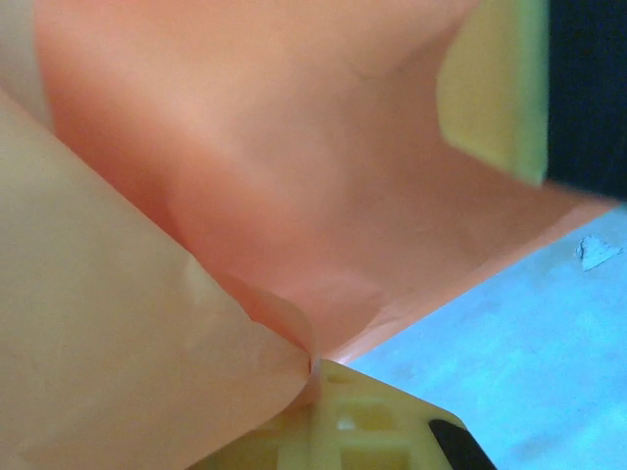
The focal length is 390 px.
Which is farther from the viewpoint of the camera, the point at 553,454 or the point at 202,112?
the point at 553,454

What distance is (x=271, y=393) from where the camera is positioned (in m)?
0.07

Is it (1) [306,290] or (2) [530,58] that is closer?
(2) [530,58]

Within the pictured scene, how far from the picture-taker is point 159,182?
0.13 meters

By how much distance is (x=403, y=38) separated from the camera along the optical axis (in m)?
0.13

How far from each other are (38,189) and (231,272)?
6.8 centimetres

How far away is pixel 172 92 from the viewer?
0.13 metres

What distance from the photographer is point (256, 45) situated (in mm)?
130

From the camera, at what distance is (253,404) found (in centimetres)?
7.2

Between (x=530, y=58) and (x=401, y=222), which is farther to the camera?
(x=401, y=222)

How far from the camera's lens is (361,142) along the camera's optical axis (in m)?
0.14

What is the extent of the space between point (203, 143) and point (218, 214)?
0.03m

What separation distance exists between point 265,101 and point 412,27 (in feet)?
0.18

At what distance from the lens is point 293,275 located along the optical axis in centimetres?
14.3

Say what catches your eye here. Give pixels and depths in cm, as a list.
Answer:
- orange paper (294,196): 13.9 cm

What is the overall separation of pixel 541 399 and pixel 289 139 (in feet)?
0.48

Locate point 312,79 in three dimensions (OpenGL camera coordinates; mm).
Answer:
(2, 55, -133)

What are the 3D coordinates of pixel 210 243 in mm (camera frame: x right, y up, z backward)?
(-35, -2, -139)
